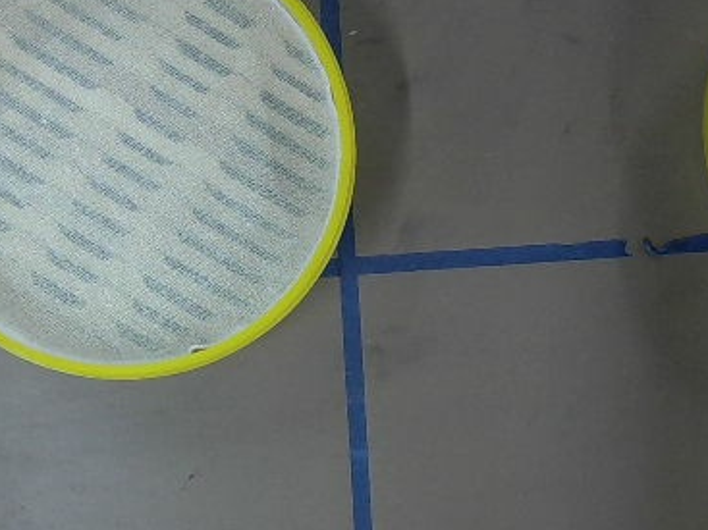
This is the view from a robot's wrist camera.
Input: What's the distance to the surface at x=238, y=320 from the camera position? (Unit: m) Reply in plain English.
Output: From the viewpoint of this photo, the surface at x=238, y=320 is 0.457 m away.
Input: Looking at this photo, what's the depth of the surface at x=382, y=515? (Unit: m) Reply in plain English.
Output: The camera is separated from the surface at x=382, y=515 by 0.492 m.
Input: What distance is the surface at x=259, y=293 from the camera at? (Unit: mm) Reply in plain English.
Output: The surface at x=259, y=293 lies at roughly 457 mm from the camera.
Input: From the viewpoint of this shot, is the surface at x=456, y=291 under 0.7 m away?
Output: yes
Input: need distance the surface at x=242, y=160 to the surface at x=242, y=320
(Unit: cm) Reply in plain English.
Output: The distance from the surface at x=242, y=160 to the surface at x=242, y=320 is 8.2 cm.
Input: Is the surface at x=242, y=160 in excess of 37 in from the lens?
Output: no
